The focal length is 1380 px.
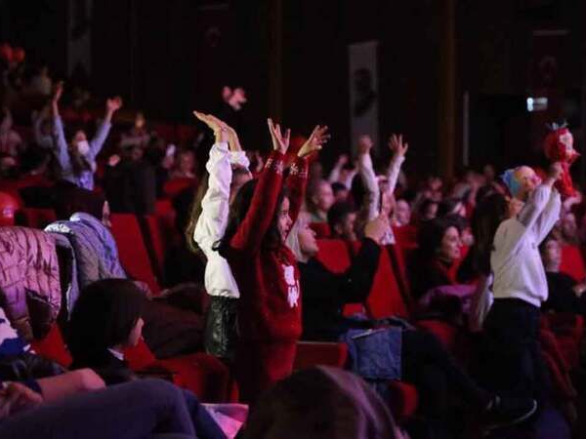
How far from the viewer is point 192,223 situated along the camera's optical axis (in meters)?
4.59

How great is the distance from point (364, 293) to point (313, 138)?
0.53 metres

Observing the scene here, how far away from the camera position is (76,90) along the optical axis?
47.3ft

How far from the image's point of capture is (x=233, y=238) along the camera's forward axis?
4.06 metres

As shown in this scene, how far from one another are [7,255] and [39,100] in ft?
31.9

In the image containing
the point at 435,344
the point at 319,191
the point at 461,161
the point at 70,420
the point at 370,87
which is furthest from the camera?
the point at 461,161

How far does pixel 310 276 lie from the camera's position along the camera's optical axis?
15.9 ft

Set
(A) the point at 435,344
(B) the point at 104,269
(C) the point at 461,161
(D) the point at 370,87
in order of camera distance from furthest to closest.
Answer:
1. (C) the point at 461,161
2. (D) the point at 370,87
3. (A) the point at 435,344
4. (B) the point at 104,269

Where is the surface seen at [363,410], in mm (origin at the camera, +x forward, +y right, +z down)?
(1774, 91, 244)

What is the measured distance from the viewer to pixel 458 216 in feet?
22.3

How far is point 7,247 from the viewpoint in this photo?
364 cm

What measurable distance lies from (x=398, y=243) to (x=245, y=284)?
3475 millimetres

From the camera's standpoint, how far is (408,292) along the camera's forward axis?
636 cm

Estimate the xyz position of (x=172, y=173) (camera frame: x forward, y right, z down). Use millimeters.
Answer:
(10115, -883, -340)

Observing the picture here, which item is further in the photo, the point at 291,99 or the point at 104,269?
the point at 291,99

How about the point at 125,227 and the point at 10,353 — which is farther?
the point at 125,227

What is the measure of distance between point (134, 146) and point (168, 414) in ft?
21.8

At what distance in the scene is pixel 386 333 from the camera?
16.8 feet

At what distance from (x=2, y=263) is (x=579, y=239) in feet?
19.7

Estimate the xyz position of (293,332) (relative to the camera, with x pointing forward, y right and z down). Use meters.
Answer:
(4.09, 0.00, 0.33)

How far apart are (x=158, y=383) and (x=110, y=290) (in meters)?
0.46

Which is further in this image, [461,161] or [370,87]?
[461,161]

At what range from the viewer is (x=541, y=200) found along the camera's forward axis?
5.72 m
